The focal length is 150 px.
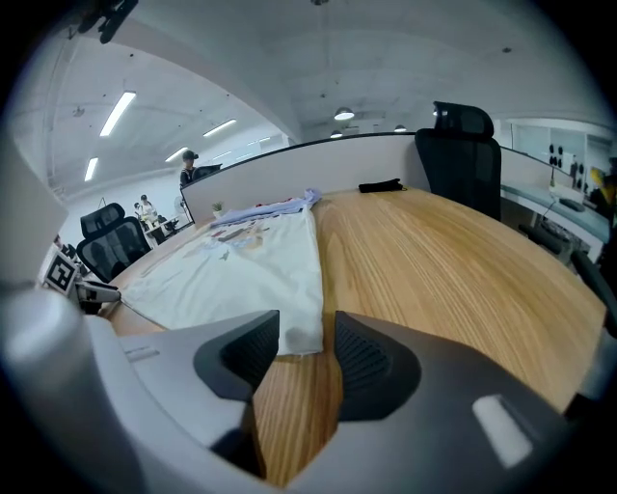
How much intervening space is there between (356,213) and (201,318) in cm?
35.9

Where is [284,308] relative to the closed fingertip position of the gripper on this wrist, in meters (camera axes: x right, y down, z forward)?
(-0.013, 0.007, 0.018)

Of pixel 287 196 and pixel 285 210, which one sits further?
pixel 287 196

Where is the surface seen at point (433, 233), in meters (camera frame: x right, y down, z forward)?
(0.214, -0.014, 0.203)

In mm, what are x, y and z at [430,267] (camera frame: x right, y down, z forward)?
(145, 31, 141)

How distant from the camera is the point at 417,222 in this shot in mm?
247

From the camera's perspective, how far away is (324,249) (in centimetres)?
22.7

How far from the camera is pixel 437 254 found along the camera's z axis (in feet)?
0.515

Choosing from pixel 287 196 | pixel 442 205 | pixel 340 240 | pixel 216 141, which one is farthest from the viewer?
pixel 216 141

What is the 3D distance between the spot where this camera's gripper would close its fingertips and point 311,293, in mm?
30

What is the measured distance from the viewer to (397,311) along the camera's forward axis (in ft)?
0.355

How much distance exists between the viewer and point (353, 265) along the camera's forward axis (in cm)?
17.8

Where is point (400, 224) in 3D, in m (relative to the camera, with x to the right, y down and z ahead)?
(0.180, -0.033, 0.254)

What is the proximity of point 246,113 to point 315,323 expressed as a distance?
621.6cm

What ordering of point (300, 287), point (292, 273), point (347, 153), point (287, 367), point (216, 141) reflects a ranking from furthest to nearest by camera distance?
point (216, 141) → point (347, 153) → point (292, 273) → point (300, 287) → point (287, 367)

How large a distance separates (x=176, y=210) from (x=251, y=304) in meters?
7.417

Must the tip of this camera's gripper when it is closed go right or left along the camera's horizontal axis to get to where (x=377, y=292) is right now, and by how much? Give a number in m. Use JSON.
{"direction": "right", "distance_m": 0.076}

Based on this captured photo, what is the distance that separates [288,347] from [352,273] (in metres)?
0.106

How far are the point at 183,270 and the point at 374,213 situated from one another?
0.443 meters

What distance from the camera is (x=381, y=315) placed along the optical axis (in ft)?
0.359

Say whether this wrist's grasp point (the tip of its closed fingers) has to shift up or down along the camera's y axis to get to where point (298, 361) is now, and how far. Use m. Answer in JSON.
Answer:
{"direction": "down", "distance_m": 0.034}

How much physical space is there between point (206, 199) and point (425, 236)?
1006mm

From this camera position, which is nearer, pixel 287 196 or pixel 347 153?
pixel 347 153

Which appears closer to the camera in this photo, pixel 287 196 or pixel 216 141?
pixel 287 196

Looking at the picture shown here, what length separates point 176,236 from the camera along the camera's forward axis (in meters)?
0.602

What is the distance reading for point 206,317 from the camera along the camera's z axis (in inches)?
5.01

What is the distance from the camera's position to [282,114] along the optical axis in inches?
115.31
